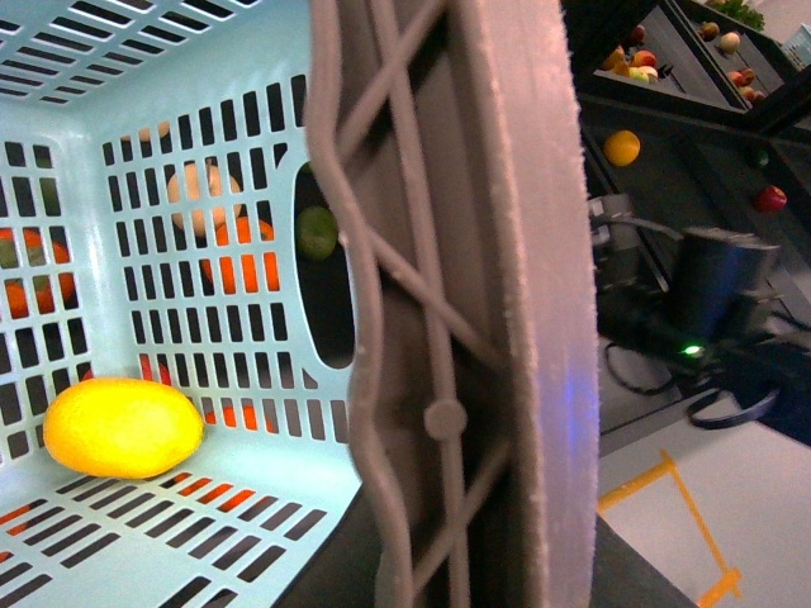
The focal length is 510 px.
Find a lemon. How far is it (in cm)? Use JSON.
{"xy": [110, 427], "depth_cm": 27.2}
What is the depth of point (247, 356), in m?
0.29
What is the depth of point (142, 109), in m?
0.28
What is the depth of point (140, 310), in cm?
31.1
